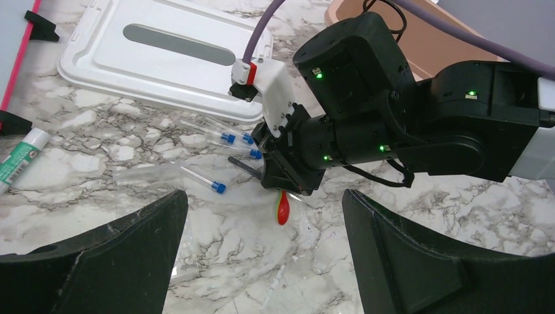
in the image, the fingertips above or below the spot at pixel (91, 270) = above
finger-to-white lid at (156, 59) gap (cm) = 37
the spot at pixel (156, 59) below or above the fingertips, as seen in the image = above
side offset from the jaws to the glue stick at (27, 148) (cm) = 28 left
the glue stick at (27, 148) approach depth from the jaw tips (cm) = 13
